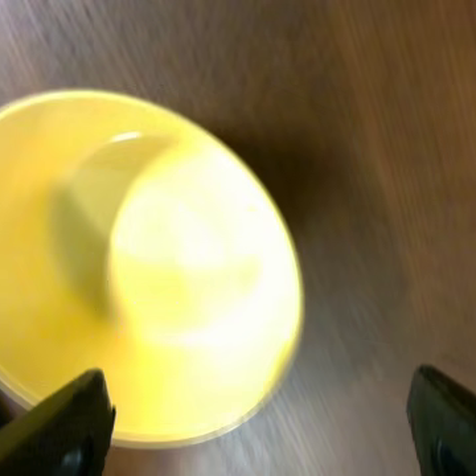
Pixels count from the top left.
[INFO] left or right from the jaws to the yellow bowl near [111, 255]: left
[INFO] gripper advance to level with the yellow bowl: 3.6 in
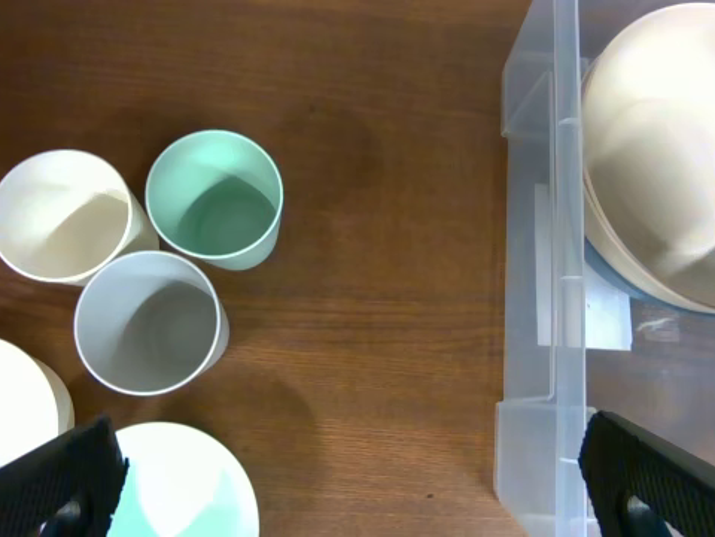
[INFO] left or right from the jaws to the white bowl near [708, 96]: right
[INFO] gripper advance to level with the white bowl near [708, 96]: 12.1 in
